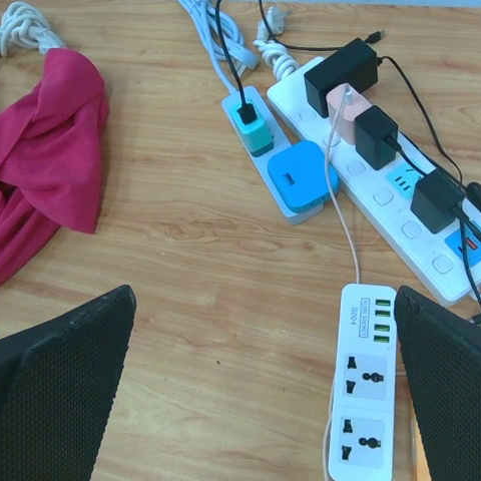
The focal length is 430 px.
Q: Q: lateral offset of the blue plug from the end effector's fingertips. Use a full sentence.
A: For the fingers to line up with the blue plug, the hand should shift 2.2cm right.
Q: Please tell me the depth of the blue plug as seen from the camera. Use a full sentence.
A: Along the camera's viewing axis, the blue plug is 42.2cm out.
